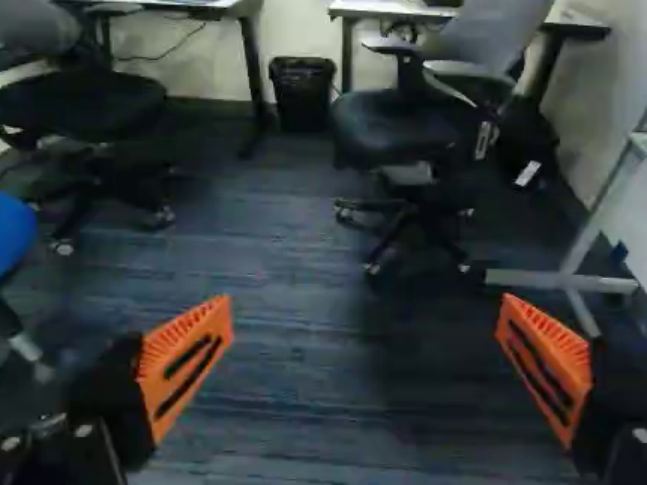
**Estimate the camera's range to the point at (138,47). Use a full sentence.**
The point at (138,47) sits 229.0 cm from the camera.

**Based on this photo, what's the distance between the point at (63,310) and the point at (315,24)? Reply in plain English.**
Straight-line distance, the point at (63,310) to the point at (315,24): 185.8 cm.

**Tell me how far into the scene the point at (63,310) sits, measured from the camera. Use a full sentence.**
Seen from the camera, the point at (63,310) lies at a depth of 129.5 cm.

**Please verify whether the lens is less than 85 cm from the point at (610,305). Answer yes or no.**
no

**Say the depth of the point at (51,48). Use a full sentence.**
The point at (51,48) is at a depth of 136.6 cm.

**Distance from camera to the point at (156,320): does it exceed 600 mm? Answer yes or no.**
yes

